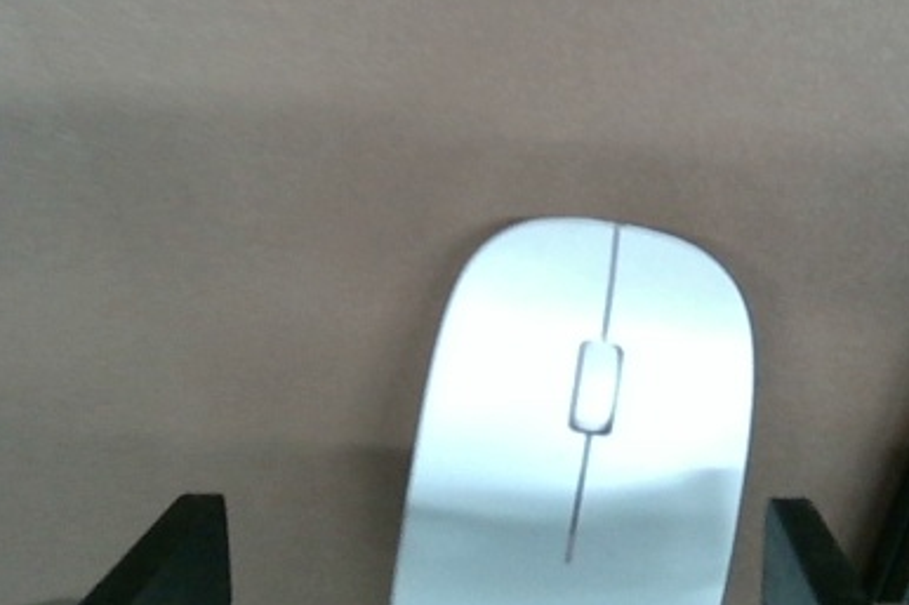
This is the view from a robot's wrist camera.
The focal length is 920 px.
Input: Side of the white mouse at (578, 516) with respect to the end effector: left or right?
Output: right
